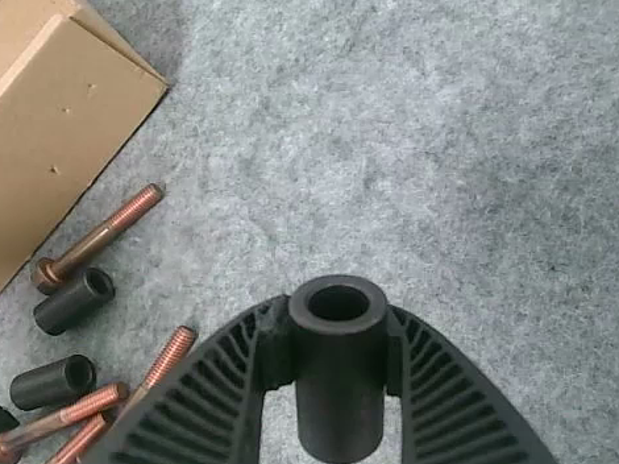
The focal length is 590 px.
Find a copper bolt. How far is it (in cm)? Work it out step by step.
Position in the image: (52, 273)
Edges: (35, 285), (154, 184)
Apparent size = √((154 − 35)² + (285 − 184)²) = 156 px
True size ≈ 7.4 cm
Depth = focal length × true size / apparent size = 590 × 7.4 / 156 = 28.0 cm
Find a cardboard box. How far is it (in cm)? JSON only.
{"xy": [46, 91], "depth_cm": 26.5}
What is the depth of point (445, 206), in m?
0.237
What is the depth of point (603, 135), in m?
0.221
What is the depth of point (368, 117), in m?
0.262
